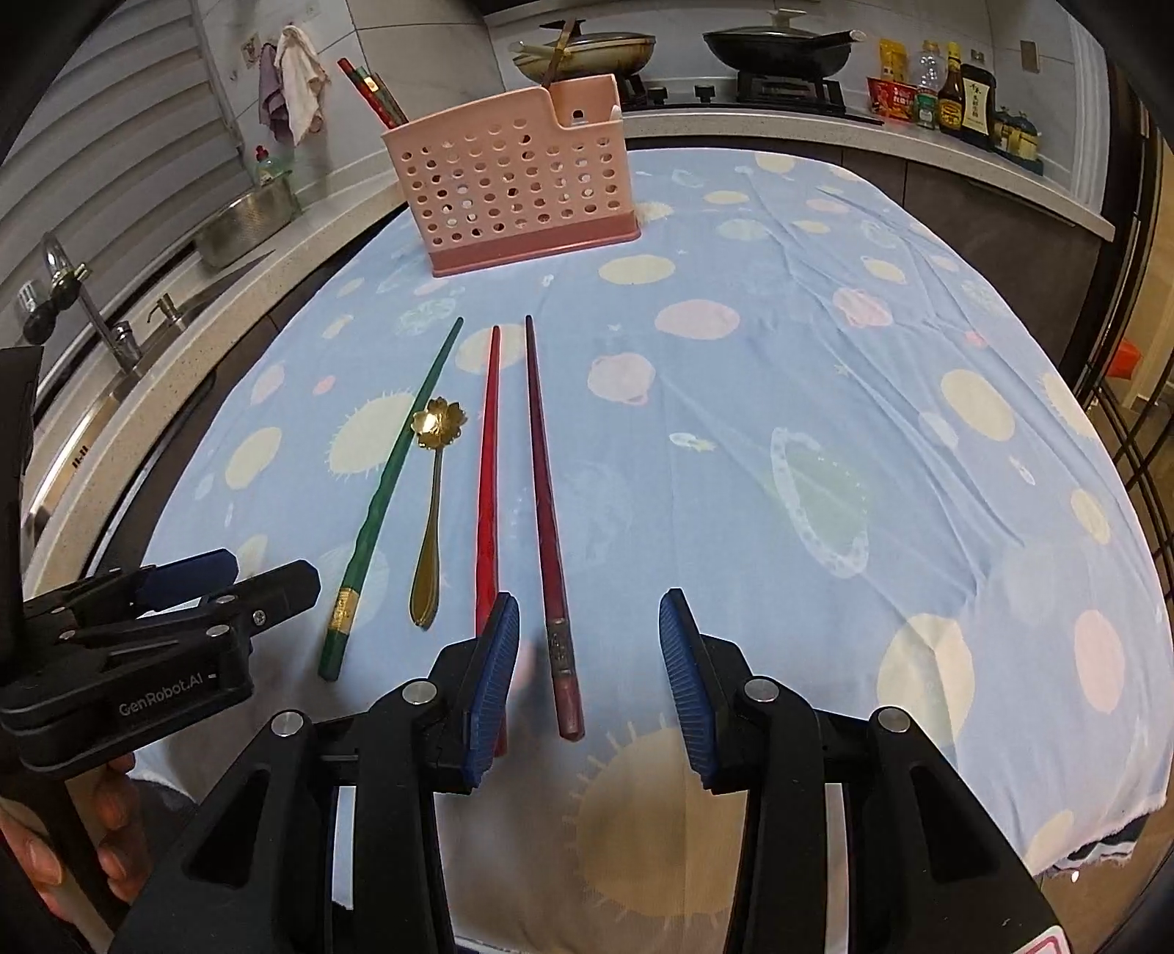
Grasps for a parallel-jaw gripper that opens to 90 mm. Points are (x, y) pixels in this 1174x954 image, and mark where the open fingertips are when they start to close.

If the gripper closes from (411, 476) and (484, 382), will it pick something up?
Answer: Yes

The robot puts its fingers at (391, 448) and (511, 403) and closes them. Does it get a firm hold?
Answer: No

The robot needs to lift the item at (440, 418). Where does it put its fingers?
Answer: [[431, 478], [446, 382]]

